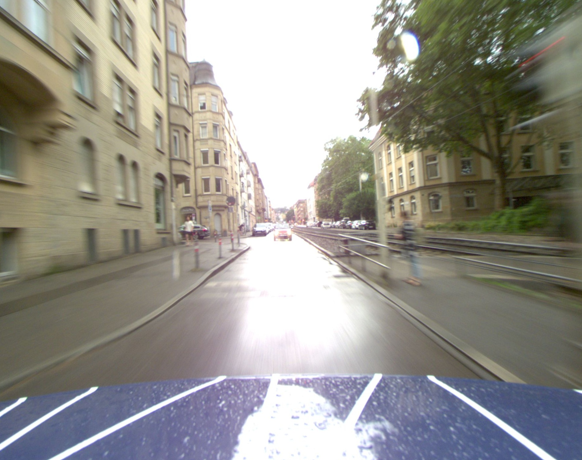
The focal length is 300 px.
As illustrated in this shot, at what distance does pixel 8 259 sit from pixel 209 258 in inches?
264

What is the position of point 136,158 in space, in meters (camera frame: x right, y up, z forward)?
(-7.16, 3.28, 13.48)

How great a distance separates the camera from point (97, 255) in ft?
33.7

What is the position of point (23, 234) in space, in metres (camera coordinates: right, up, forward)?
(-6.78, -0.13, 7.30)

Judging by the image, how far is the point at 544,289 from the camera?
758cm

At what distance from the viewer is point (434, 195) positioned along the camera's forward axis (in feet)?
115

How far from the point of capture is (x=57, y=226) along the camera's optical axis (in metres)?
8.48

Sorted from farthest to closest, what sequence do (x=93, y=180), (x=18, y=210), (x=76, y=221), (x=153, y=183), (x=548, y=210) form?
(x=548, y=210) > (x=153, y=183) > (x=93, y=180) > (x=76, y=221) > (x=18, y=210)

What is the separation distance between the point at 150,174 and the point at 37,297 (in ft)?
31.8

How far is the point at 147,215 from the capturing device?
1445cm

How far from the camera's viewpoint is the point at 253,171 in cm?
7737

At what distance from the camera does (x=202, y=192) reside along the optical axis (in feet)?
112

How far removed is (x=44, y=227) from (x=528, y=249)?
1932cm

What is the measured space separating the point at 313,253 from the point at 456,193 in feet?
75.1

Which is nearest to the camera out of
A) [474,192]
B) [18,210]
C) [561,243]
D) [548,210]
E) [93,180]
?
[561,243]

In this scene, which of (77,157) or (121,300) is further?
(77,157)

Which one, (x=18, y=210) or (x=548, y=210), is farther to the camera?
(x=548, y=210)

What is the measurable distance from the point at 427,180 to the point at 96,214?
112 ft

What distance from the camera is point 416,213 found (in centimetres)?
3895

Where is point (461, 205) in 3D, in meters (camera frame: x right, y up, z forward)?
(18.35, 2.68, 33.84)

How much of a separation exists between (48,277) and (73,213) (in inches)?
85.4

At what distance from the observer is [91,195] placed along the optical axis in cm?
1027

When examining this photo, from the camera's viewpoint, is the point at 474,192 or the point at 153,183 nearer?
the point at 153,183
